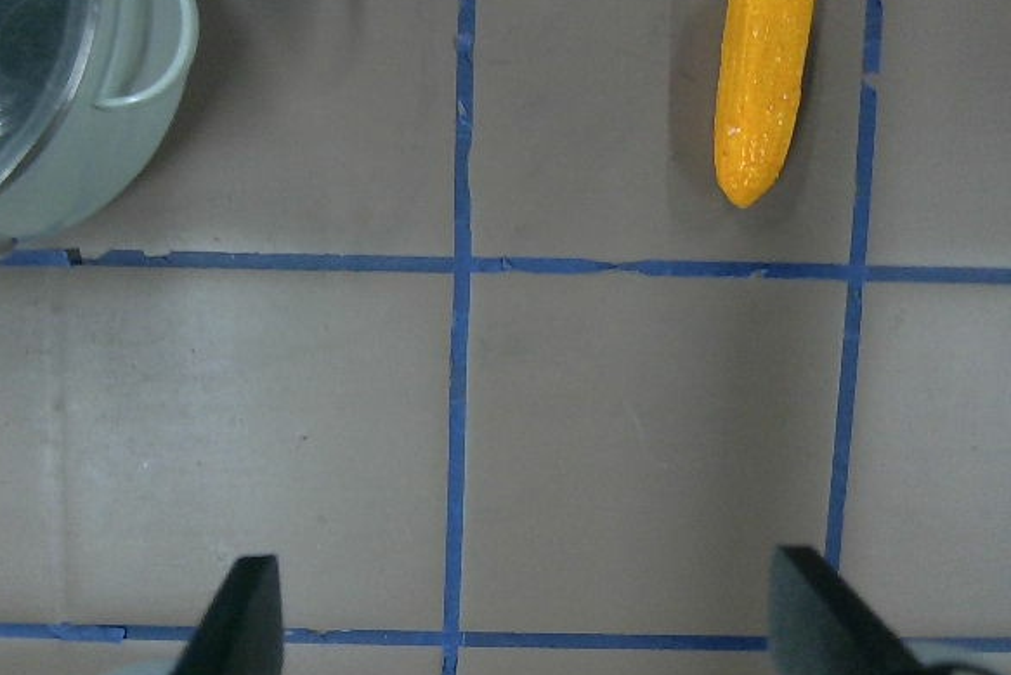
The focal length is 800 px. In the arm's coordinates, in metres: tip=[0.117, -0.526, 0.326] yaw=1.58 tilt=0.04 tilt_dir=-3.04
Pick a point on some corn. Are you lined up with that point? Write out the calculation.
Corn: at (770, 9)
Spot straight below the gripper: (484, 347)
Gap right in the image ≈ 0.155 m
Gap up in the image ≈ 0.185 m
Image right, in the arm's axes = (cos(yaw), sin(yaw)) = (cos(1.58), sin(1.58)) = (-0.009, 1.000)
Image up, in the arm's axes = (-sin(yaw), cos(yaw)) = (-1.000, -0.009)
Move = gap right × image right + gap up × image up = 0.155 × (-0.009, 1.000) + 0.185 × (-1.000, -0.009) = (-0.186, 0.153) m
New position = tip + move = (0.117, -0.526) + (-0.186, 0.153) = (-0.069, -0.373) m
Distance to move = √((-0.186)² + 0.153²) = 0.241 m
Lined up (within 0.02 m)? 0.241 ≥ 0.02, so no
